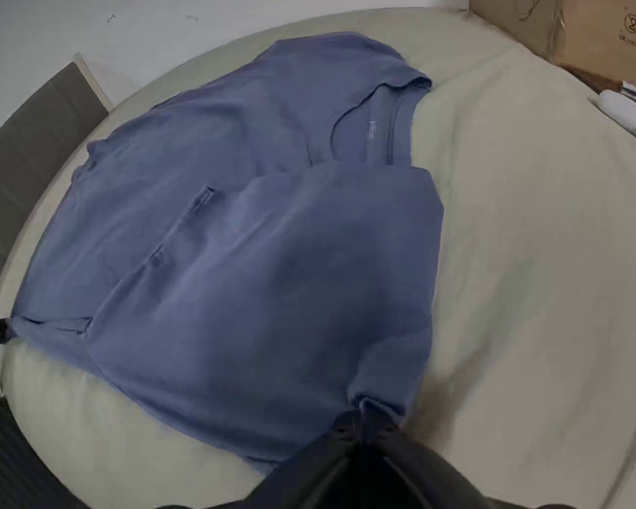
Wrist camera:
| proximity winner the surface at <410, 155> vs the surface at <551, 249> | the surface at <551, 249> |
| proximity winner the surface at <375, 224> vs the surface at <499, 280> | the surface at <499, 280> |
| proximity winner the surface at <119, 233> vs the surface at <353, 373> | the surface at <353, 373> |
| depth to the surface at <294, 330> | 133 mm |
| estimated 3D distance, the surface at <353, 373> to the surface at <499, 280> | 89 mm |
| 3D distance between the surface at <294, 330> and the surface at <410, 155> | 147 mm |
